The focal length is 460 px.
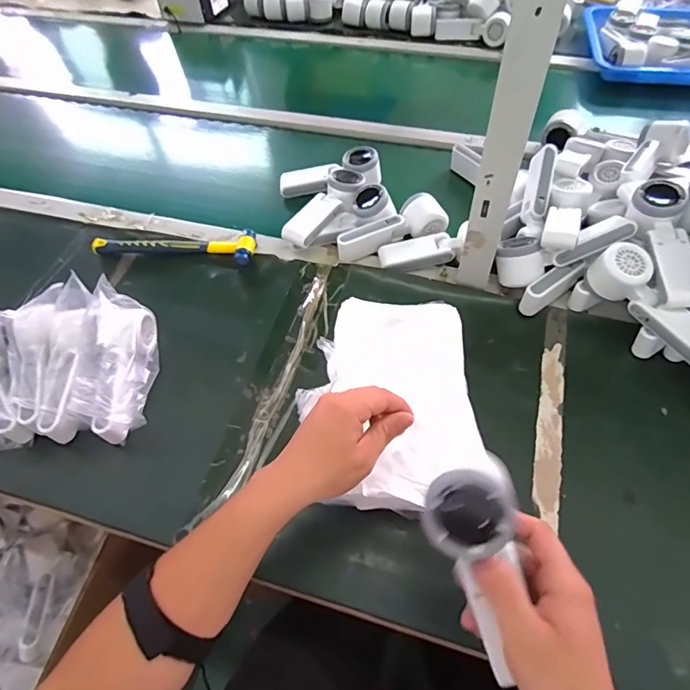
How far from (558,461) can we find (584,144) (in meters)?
0.529

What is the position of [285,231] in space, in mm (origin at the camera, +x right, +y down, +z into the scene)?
(-84, -164, 654)

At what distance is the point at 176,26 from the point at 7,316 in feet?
3.225

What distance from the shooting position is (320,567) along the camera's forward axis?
0.519 metres

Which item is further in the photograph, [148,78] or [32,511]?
[148,78]

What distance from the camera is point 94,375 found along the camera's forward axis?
520 mm

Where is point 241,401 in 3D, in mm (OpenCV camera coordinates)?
(-124, 67, 556)

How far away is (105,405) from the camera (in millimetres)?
511

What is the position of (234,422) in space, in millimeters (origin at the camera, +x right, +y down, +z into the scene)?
(-130, 90, 544)

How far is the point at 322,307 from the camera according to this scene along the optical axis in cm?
61.5

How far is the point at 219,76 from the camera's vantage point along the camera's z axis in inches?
50.33

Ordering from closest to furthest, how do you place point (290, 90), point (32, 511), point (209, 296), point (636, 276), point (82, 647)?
point (82, 647), point (636, 276), point (209, 296), point (32, 511), point (290, 90)

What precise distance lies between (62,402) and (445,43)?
3.520ft

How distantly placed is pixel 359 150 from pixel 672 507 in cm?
63.2

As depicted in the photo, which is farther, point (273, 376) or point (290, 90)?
point (290, 90)

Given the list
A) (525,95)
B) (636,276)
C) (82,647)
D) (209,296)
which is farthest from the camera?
(209,296)

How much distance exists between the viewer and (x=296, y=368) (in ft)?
1.874

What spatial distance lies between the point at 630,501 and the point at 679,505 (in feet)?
0.196

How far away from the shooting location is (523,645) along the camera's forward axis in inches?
11.03

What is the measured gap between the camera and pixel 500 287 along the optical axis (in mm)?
618

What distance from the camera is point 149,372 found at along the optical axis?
22.50 inches

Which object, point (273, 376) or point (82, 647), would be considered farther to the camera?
point (273, 376)

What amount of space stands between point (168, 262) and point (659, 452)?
2.273 feet
